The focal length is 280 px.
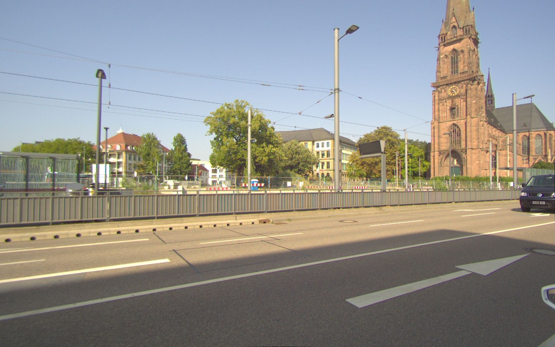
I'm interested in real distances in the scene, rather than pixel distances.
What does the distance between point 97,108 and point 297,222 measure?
24.9 ft

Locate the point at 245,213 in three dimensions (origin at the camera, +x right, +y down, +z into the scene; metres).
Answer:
(-1.35, 1.45, 11.36)

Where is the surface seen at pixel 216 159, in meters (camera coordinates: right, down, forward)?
(-14.63, -3.62, 66.54)

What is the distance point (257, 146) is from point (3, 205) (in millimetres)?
59725

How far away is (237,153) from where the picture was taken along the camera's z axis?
64.1 m

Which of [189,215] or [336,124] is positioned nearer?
[189,215]

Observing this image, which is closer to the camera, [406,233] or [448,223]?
[406,233]

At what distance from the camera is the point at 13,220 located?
7946 millimetres

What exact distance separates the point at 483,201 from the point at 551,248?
1658 centimetres

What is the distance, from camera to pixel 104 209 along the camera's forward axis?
9.02 metres

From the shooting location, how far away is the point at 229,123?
7076 cm

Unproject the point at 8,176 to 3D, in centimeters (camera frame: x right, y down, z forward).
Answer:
(-1511, 7, 1587)

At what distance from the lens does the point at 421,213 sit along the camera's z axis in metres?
12.8

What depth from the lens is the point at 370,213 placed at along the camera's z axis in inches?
523

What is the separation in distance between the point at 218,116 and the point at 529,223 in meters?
63.4

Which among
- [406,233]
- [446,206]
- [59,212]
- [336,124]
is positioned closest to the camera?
[406,233]

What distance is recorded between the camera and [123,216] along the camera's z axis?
375 inches

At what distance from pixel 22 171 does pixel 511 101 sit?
36.2 m

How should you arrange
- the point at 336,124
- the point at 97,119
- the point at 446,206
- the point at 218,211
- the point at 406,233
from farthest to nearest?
the point at 446,206 > the point at 336,124 > the point at 218,211 > the point at 97,119 > the point at 406,233

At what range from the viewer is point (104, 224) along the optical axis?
29.1 feet

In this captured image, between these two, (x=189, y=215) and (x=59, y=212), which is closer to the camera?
(x=59, y=212)

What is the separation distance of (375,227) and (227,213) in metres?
5.40

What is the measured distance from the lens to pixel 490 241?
6.68 m
